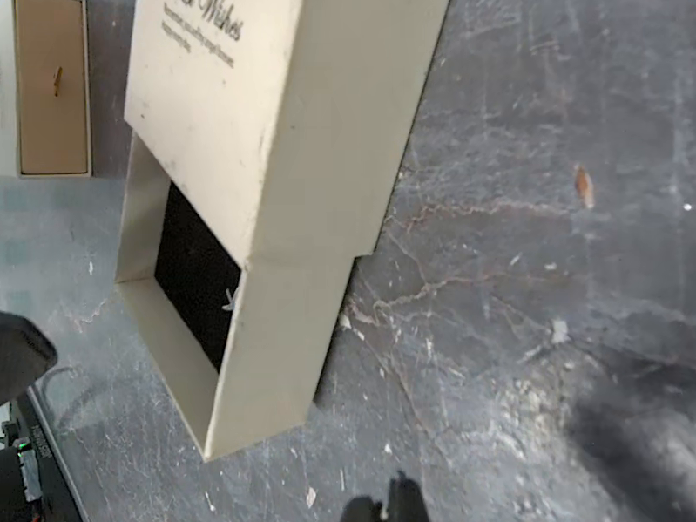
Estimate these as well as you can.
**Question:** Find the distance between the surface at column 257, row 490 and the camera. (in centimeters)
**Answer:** 21

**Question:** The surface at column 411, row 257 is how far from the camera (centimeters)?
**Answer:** 13

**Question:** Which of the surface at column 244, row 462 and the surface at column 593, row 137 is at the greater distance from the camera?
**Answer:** surface at column 244, row 462

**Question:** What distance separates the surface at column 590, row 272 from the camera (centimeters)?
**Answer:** 10

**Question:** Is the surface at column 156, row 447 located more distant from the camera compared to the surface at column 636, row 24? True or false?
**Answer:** True

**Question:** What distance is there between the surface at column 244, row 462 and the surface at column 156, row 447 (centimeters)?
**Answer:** 9

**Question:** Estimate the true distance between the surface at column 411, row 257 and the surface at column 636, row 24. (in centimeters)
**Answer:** 7

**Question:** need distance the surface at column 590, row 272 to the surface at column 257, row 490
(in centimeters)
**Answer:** 15

